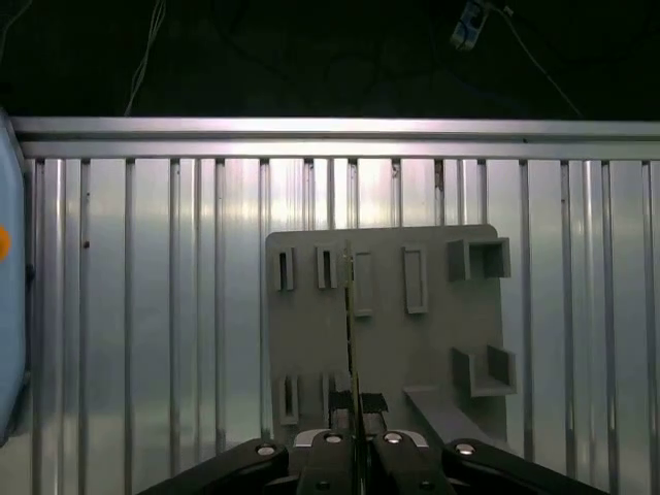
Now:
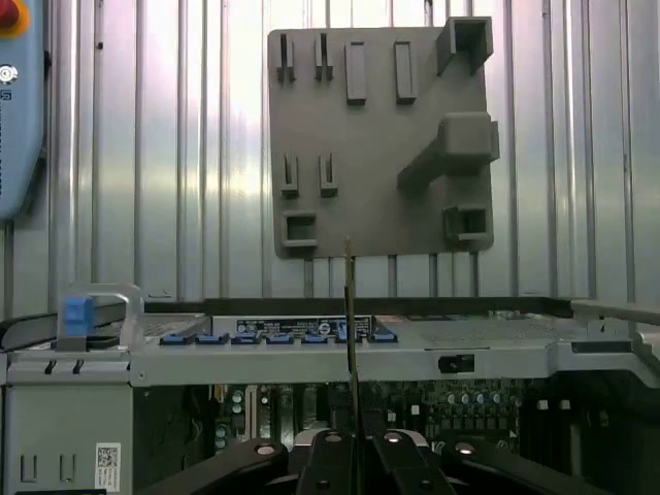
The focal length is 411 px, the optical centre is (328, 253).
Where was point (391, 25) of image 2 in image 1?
[400, 224]
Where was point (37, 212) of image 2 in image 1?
[20, 435]
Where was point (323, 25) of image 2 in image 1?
[326, 225]
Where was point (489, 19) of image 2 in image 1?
[506, 240]
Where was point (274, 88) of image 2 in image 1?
[273, 304]
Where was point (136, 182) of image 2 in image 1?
[126, 399]
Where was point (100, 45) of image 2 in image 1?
[87, 245]
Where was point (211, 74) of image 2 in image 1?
[206, 281]
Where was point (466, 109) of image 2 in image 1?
[480, 320]
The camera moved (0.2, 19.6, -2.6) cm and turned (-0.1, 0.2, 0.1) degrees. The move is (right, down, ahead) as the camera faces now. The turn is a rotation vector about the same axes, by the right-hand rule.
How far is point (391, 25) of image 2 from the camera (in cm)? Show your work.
Same point in image 1: (400, 224)
Lens distortion: small
Without the rotation = (400, 224) rotated by (0.1, -0.2, -0.1) degrees = (398, 223)
Shift in y = 223 - 25 = 198 px
Pixels from centre = 223 - 253 = -30 px
Depth = (focal length × move down - pixels from centre × move ahead) / shift = (411 × 19.6 - (-30) × (-2.6)) / 198 = (8055.6 - 78) / 198 = 7977.6 / 198 = 40.3 cm
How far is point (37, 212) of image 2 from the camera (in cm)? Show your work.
Same point in image 1: (20, 435)
Lens distortion: small
Without the rotation = (20, 435) rotated by (0.1, -0.2, -0.1) degrees = (18, 435)
Shift in y = 435 - 212 = 223 px
Pixels from centre = 435 - 253 = 182 px
Depth = (focal length × move down - pixels from centre × move ahead) / shift = (411 × 19.6 - 182 × (-2.6)) / 223 = (8055.6 - (-473.2)) / 223 = 8528.8 / 223 = 38.2 cm
